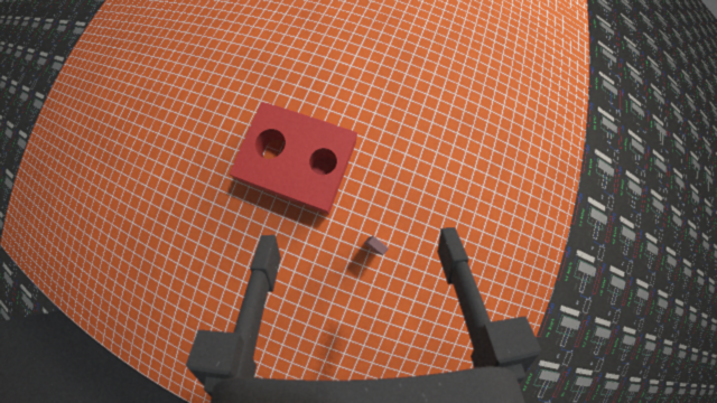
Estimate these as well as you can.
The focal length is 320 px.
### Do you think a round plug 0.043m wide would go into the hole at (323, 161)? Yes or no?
no

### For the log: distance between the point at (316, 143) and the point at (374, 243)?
~0.115m

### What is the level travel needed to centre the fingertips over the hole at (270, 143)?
~0.130m

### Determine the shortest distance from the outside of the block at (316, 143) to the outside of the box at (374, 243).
~0.048m

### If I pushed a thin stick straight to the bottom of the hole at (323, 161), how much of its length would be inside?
~0.034m

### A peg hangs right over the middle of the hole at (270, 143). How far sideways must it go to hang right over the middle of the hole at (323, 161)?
~0.058m

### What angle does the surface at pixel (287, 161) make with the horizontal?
~0°

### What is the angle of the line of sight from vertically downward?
~8°

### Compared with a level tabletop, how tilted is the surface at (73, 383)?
~90°

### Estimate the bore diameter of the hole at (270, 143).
~0.032m

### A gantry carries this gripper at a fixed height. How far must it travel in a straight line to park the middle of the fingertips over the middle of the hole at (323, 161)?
~0.086m

